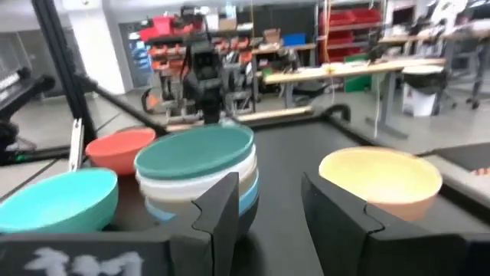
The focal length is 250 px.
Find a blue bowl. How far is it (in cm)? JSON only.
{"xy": [161, 215], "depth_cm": 26.4}
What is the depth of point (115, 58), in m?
5.024
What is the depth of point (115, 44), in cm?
495.2
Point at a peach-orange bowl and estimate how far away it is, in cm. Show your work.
Location: (390, 177)
Edges: (336, 151), (434, 200)
Size in pixels = √((434 - 336)² + (200 - 151)²) = 110 px
True size ≈ 15.6 cm
Distance = focal length · true size / size in pixels = 250 · 15.6 / 110 = 35.5 cm
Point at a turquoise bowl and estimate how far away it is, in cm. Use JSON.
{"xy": [66, 204], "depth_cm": 42.1}
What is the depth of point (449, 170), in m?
2.127
